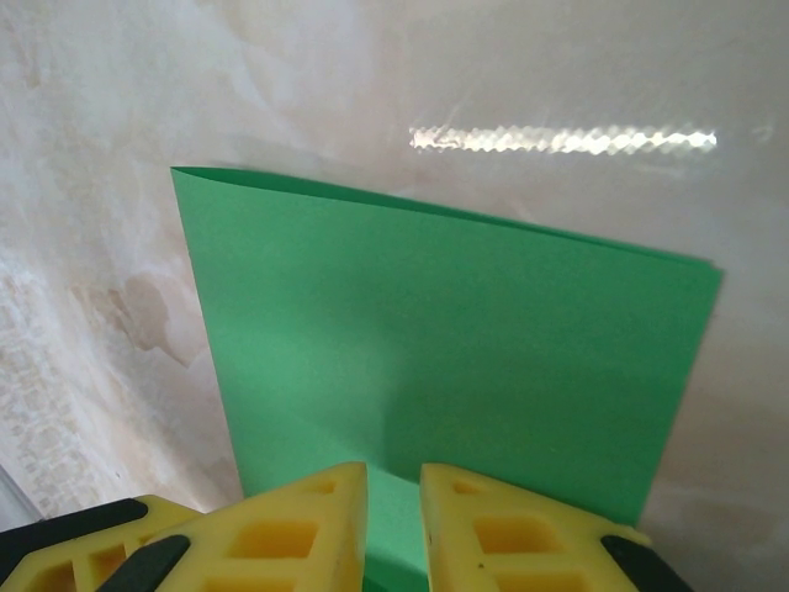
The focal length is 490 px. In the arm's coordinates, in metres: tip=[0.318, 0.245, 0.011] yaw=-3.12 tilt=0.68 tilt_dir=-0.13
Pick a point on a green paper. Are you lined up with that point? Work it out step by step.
Green paper: at (396, 333)
Spot straight below the gripper: (401, 481)
Error right in the image ≈ 0.001 m
Error up in the image ≈ 0.032 m
Image right, in the arm's axes = (cos(yaw), sin(yaw)) = (cos(-3.12), sin(-3.12)) = (-1.000, -0.022)
Image up, in the arm's axes = (-sin(yaw), cos(yaw)) = (0.022, -1.000)
Move = error right × image right + error up × image up = 0.001 × (-1.000, -0.022) + 0.032 × (0.022, -1.000) = (0.000, -0.032) m
Target = tip + move = (0.318, 0.245) + (0.000, -0.032) = (0.318, 0.213) m
Distance to move = √(0.000² + (-0.032)²) = 0.032 m
Lined up (within 0.02 m)? 0.032 ≥ 0.02, so no
